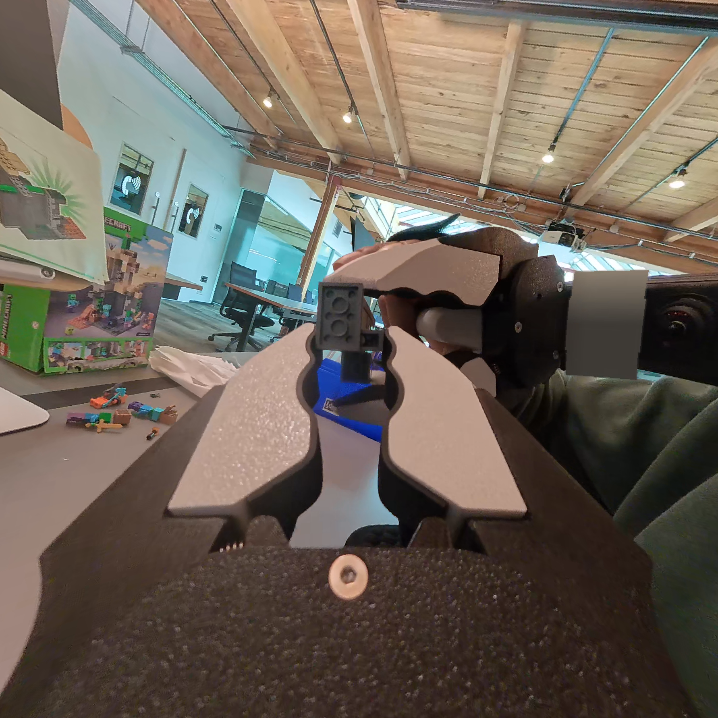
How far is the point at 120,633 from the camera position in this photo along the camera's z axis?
0.04 metres

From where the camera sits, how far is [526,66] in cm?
279.4

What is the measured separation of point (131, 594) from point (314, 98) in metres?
5.47

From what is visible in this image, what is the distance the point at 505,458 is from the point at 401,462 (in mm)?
24

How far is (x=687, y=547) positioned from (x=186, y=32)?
574.3 cm

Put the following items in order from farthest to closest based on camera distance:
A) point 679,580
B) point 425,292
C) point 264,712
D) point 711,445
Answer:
point 711,445 → point 679,580 → point 425,292 → point 264,712

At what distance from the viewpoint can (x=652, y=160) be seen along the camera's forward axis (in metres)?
3.34

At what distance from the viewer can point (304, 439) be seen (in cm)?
7.6

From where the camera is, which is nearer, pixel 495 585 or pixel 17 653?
pixel 495 585

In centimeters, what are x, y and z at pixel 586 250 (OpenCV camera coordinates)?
(313.8, -150.8, 451.1)

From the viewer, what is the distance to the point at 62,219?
1.234 ft

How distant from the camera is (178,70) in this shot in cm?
433.0

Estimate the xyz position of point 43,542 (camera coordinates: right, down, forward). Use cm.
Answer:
(-24.2, 14.1, 24.8)

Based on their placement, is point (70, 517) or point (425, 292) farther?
point (70, 517)

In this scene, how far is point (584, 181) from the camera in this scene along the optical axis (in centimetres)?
402.5

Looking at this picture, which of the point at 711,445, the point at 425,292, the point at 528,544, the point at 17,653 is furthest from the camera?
the point at 711,445

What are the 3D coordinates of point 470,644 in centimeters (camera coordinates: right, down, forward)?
(1.5, 3.7, 4.4)

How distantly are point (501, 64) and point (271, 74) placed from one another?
9.553 feet

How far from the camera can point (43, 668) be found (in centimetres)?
4.3

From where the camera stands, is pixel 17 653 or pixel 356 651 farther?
pixel 17 653

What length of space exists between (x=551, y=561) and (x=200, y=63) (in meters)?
5.82

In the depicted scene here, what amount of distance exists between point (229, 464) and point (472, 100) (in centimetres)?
444.7

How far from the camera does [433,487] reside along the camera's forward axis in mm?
67
